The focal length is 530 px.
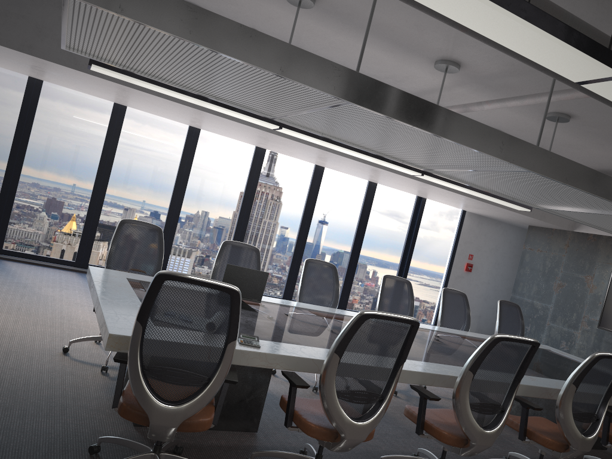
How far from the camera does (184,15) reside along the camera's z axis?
2788 mm

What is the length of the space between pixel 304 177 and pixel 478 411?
21.3ft

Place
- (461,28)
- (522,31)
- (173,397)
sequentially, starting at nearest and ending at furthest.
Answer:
1. (522,31)
2. (173,397)
3. (461,28)

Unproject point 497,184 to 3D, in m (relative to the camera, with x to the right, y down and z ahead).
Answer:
(1.84, -0.43, 5.10)

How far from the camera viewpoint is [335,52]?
5.63 meters

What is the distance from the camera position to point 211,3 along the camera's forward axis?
5.12m

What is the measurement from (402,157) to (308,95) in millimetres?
1714

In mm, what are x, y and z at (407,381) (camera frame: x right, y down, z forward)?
(651, 977, 3403)

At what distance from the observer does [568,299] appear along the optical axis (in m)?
9.31

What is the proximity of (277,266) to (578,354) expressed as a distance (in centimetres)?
532

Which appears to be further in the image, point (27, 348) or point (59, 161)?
point (59, 161)

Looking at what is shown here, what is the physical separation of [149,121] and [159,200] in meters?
1.22

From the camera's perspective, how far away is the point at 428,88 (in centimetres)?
606

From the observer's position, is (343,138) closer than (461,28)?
No

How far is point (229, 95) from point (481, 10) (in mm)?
2405

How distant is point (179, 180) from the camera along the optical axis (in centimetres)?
839

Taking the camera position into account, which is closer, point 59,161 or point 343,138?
point 343,138

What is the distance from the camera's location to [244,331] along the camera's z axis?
3.35 meters

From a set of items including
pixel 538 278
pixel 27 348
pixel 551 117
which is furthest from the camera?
pixel 538 278

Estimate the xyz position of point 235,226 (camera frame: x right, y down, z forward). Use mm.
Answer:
(-1186, -45, 8874)

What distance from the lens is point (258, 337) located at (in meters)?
3.18

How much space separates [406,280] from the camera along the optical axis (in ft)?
20.5

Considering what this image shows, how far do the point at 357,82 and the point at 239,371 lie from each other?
2044 millimetres
